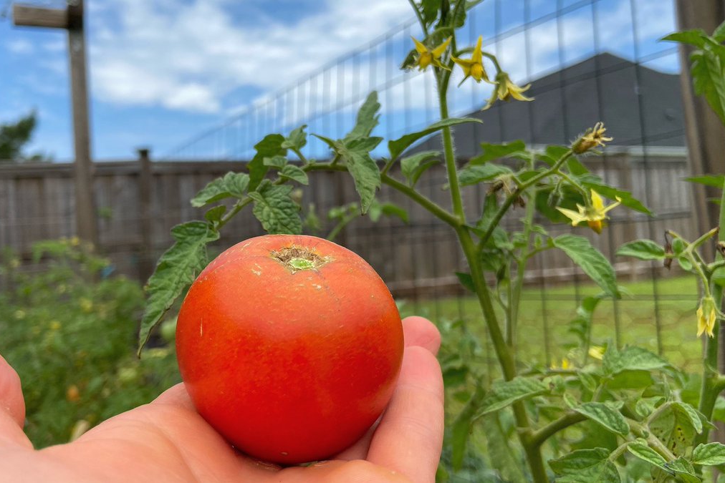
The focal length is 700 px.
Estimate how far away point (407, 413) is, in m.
0.237
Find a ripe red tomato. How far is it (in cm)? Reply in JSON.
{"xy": [289, 346], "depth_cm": 21.5}
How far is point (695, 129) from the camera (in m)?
0.303
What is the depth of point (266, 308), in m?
0.219
